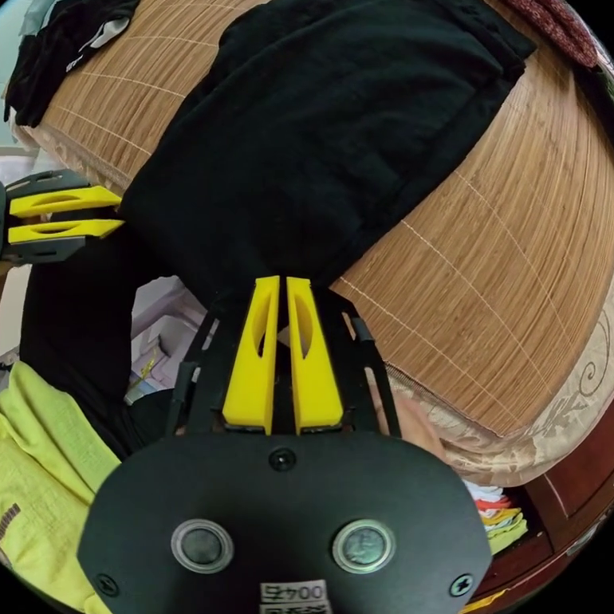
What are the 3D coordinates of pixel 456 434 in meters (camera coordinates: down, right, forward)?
(0.175, 0.206, 0.240)

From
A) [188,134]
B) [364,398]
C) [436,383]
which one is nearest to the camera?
[364,398]

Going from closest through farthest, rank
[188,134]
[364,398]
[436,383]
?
[364,398]
[188,134]
[436,383]

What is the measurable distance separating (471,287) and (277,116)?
0.221 metres

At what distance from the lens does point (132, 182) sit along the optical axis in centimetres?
13.8

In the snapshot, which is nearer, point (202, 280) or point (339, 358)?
point (339, 358)

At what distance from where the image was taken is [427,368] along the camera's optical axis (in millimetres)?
204

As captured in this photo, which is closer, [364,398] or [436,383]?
[364,398]

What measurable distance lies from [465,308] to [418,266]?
68 millimetres

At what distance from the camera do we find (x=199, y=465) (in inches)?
1.70

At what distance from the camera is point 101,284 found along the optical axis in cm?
23.6

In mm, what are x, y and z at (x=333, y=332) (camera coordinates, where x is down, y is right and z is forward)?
(10, 11, 88)

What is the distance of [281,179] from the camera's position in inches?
5.69

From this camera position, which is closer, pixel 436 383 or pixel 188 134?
pixel 188 134

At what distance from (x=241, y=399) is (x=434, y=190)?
200 millimetres

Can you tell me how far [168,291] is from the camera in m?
0.688

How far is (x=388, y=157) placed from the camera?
0.137 meters

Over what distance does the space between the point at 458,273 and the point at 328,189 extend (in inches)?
5.35

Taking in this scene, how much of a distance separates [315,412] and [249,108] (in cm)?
19.9

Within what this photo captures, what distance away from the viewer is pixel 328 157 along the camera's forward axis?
13.9 centimetres

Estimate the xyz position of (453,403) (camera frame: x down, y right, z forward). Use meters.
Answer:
(0.113, 0.171, 0.217)

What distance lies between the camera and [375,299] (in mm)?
184
